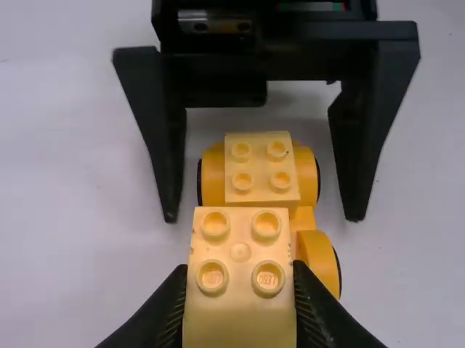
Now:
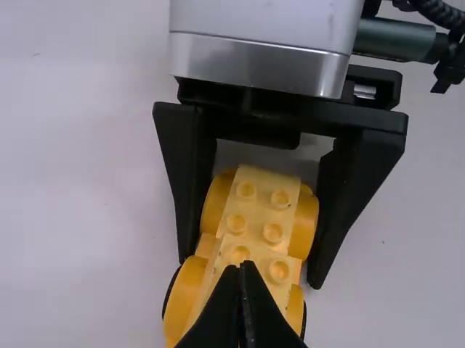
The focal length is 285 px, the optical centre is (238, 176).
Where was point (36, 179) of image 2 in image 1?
[22, 180]
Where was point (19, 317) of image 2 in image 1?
[23, 316]
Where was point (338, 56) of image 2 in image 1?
moved
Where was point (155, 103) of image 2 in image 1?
moved
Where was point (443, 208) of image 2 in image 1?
[430, 150]
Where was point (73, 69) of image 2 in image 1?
[47, 73]
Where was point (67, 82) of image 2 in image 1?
[42, 86]
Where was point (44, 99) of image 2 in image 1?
[20, 105]
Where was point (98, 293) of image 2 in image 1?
[104, 280]
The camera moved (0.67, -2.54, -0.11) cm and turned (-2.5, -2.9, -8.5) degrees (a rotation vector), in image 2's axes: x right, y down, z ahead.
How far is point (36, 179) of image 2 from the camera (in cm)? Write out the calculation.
Match in image 1: (22, 180)
Lens distortion: small
Without the rotation = (22, 180) rotated by (2.5, 2.9, 8.5) degrees = (46, 138)
Parallax in y = 138 - 179 = -41 px
Pixels from centre = 138 - 176 = -38 px
Depth = (focal length * move down - pixels from centre * move ahead) / parallax = (285 * (-2.54) - (-38) * (-0.11)) / (-41) = (-723.9 - 4.18) / (-41) = -728.08 / (-41) = 17.8 cm
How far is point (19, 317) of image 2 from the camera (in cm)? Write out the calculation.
Match in image 1: (23, 316)
Lens distortion: small
Without the rotation = (23, 316) rotated by (2.5, 2.9, 8.5) degrees = (32, 266)
Parallax in y = 266 - 317 = -51 px
Pixels from centre = 266 - 176 = 90 px
Depth = (focal length * move down - pixels from centre * move ahead) / parallax = (285 * (-2.54) - 90 * (-0.11)) / (-51) = (-723.9 - (-9.9)) / (-51) = -714 / (-51) = 14.0 cm
